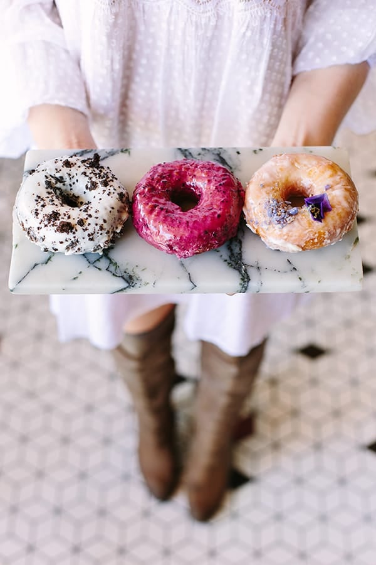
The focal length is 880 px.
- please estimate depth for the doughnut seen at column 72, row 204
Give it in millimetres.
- ~778 mm
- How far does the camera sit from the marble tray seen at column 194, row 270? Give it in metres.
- ~0.749 m
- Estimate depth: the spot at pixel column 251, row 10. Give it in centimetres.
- ~77.7 cm
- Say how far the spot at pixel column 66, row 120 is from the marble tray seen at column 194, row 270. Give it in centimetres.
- ~19.9 cm
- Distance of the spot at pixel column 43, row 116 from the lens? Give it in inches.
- ~32.6 in
